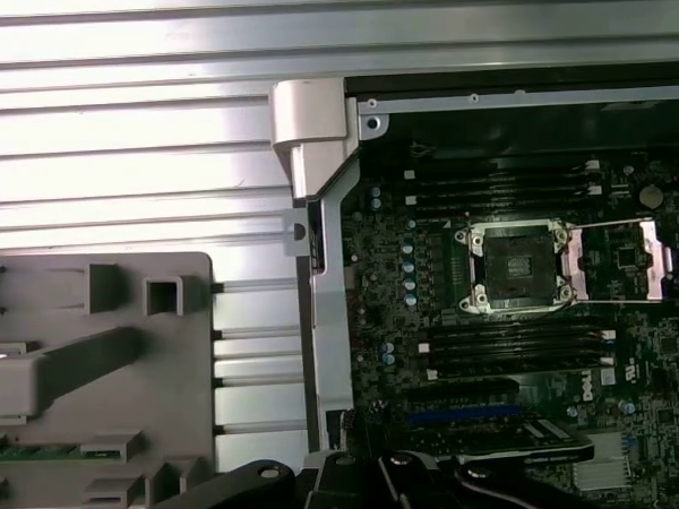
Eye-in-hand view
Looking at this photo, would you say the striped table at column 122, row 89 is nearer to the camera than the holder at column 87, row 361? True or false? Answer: false
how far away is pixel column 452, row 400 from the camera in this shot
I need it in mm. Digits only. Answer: 361
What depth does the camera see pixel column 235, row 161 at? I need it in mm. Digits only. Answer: 380
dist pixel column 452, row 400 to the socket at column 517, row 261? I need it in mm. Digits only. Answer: 124
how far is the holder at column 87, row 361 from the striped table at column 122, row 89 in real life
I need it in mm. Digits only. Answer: 229
